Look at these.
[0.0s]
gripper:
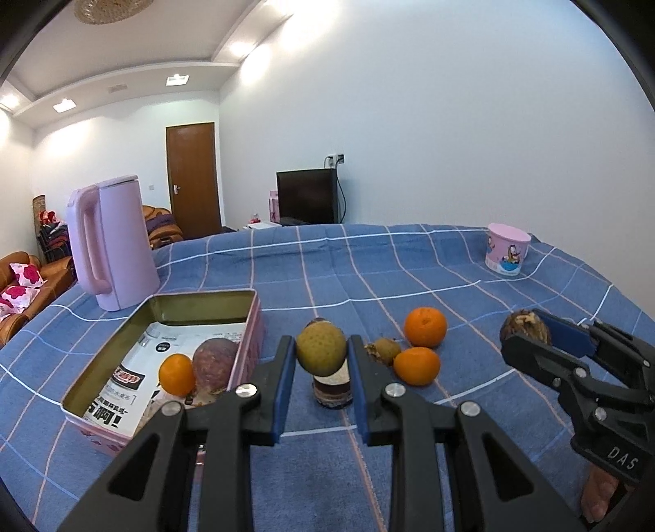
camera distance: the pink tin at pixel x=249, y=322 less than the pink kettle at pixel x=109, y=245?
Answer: Yep
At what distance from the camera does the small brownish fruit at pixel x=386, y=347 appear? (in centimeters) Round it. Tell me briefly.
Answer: It's 22 centimetres away.
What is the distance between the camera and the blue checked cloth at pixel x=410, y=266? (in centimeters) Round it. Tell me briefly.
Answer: About 45 centimetres from the camera.
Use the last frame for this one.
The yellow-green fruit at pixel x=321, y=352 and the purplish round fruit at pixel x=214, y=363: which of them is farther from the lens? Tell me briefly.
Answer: The more distant is the purplish round fruit.
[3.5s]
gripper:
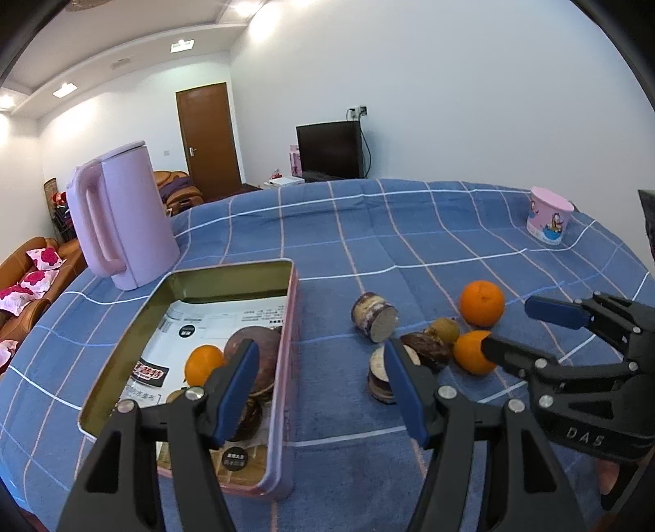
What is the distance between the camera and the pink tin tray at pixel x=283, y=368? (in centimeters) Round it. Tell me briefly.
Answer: Its depth is about 14 centimetres.
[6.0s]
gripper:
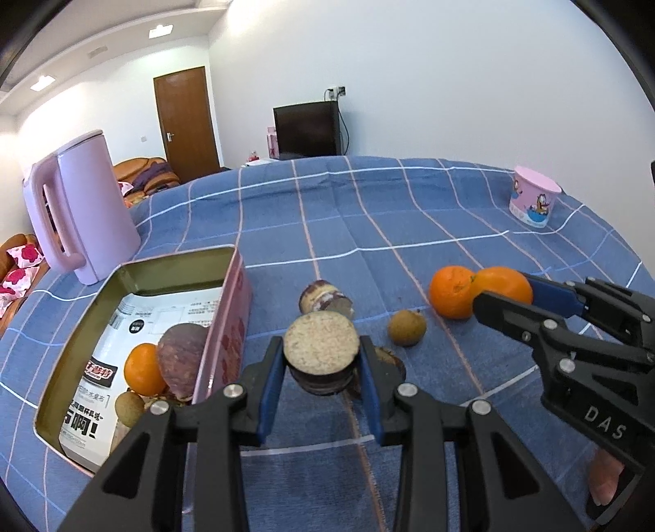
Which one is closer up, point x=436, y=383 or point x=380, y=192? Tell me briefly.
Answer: The closer one is point x=436, y=383.
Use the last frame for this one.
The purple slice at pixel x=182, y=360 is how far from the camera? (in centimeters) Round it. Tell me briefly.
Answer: I'd say 12 centimetres.
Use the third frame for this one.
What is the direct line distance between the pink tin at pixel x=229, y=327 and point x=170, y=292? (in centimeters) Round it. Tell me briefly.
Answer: Around 13 centimetres.
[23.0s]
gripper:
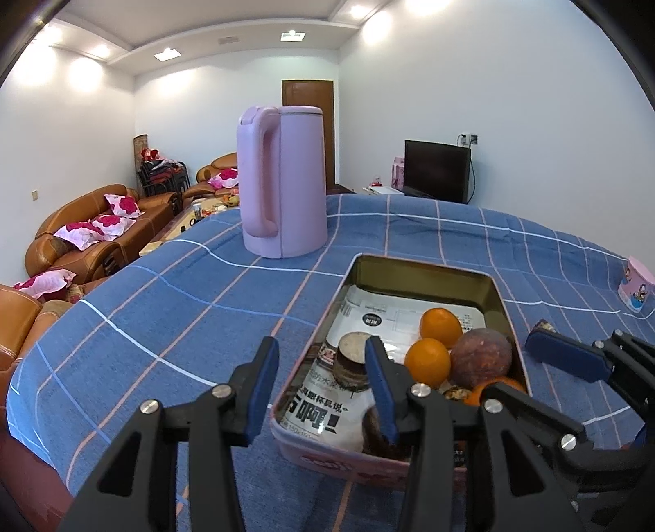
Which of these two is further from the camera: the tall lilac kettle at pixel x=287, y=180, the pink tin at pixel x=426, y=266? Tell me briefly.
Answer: The tall lilac kettle, I'd say.
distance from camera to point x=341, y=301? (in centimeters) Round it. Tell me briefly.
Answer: Estimated at 23 centimetres.
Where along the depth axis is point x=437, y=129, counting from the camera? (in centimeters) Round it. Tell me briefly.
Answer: It's about 162 centimetres away.
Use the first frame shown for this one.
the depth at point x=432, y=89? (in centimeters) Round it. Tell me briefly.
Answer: Roughly 96 centimetres from the viewpoint.
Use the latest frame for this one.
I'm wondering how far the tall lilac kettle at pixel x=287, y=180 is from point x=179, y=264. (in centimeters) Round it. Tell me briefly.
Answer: They're about 18 centimetres apart.
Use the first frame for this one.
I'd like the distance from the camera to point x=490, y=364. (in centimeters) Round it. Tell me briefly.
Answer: Estimated at 20 centimetres.
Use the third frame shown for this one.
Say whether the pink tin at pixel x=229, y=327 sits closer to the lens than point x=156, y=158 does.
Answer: Yep
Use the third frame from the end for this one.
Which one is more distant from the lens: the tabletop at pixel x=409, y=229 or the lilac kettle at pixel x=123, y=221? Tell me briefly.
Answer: The farther one is the tabletop.
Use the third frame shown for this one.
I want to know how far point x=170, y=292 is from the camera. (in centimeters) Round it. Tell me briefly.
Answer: The camera is 23 centimetres from point x=170, y=292.
